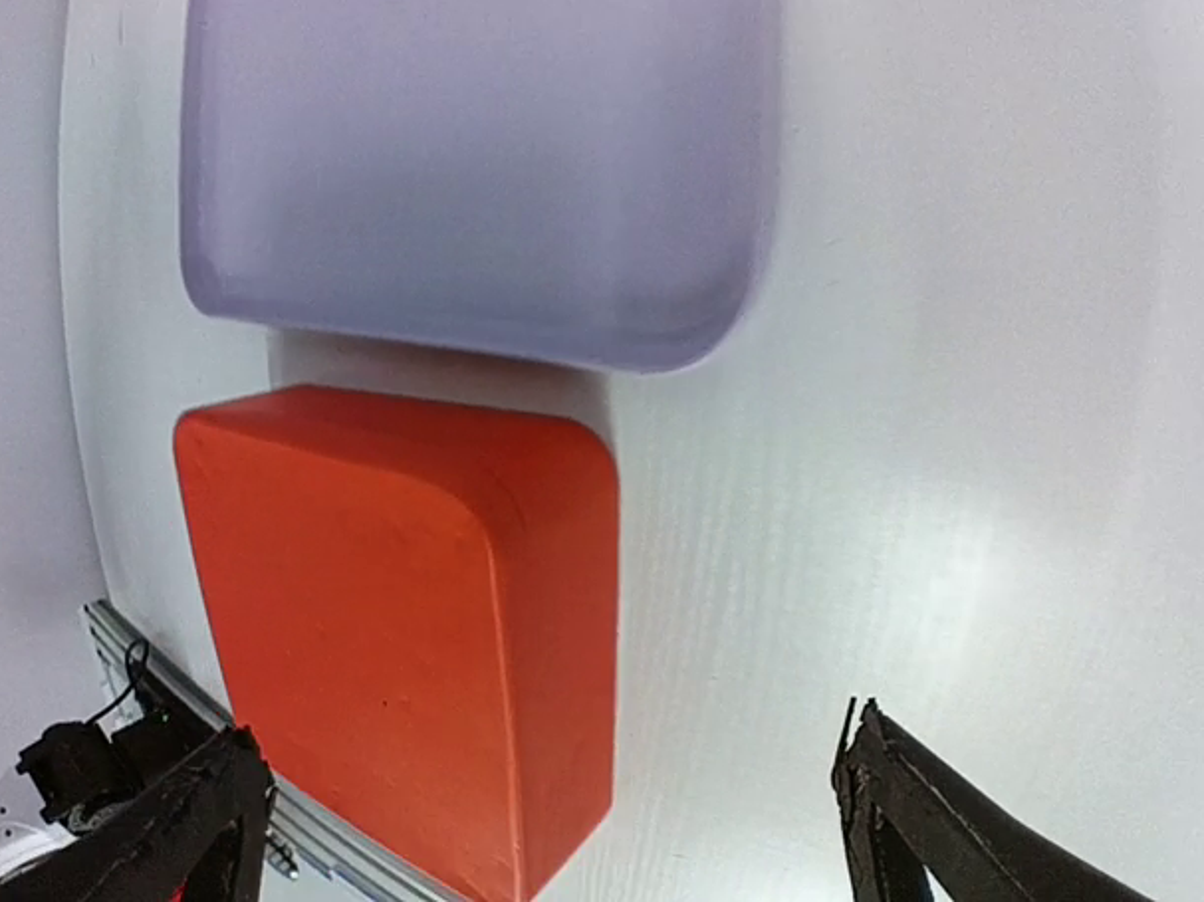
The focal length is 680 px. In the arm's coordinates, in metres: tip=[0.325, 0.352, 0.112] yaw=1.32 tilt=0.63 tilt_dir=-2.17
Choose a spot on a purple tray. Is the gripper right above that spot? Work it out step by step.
Purple tray: at (475, 149)
Spot straight below the gripper: (778, 519)
Gap right in the image: about -0.103 m
Gap up in the image: about 0.110 m
Image right, in the arm's axes = (cos(yaw), sin(yaw)) = (cos(1.32), sin(1.32)) = (0.248, 0.969)
Image up, in the arm's axes = (-sin(yaw), cos(yaw)) = (-0.969, 0.248)
Move = gap right * image right + gap up * image up = -0.103 * (0.248, 0.969) + 0.110 * (-0.969, 0.248) = (-0.132, -0.073) m
Target = tip + move = (0.325, 0.352) + (-0.132, -0.073) = (0.193, 0.279) m
Length of the move = sqrt((-0.132)^2 + (-0.073)^2) = 0.151 m
Lined up (within 0.02 m)? 0.151 >= 0.02, so no
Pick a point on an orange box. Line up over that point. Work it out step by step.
Orange box: at (407, 556)
Spot straight below the gripper: (778, 519)
Gap right in the image: about -0.083 m
Gap up in the image: about -0.006 m
Image right, in the arm's axes = (cos(yaw), sin(yaw)) = (cos(1.32), sin(1.32)) = (0.248, 0.969)
Image up, in the arm's axes = (-sin(yaw), cos(yaw)) = (-0.969, 0.248)
Move = gap right * image right + gap up * image up = -0.083 * (0.248, 0.969) + (-0.006) * (-0.969, 0.248) = (-0.015, -0.082) m
Target = tip + move = (0.325, 0.352) + (-0.015, -0.082) = (0.310, 0.270) m
Length of the move = sqrt((-0.015)^2 + (-0.082)^2) = 0.083 m
Lined up already (within 0.02 m)? 0.083 >= 0.02, so no
